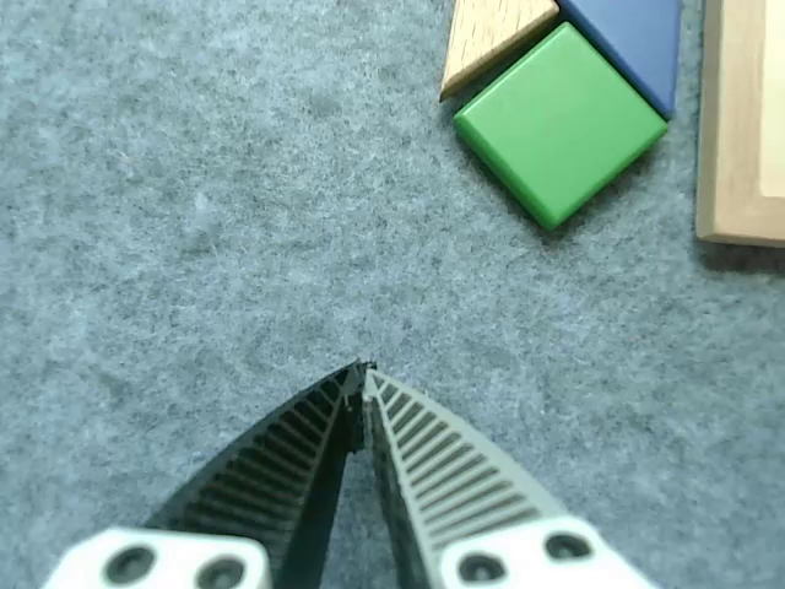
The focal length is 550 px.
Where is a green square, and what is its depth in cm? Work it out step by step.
Position in the image: (559, 123)
Edges: (500, 178), (616, 72)
Apparent size = √((616 - 500)² + (178 - 72)²) = 157 px
Real size ≈ 3.5 cm
Depth = focal length · real size / apparent size = 550 · 3.5 / 157 = 12.3 cm
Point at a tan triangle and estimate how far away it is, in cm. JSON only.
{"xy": [488, 27], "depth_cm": 13.0}
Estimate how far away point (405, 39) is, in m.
0.140
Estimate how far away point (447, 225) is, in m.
0.135
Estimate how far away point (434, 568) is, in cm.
7.1
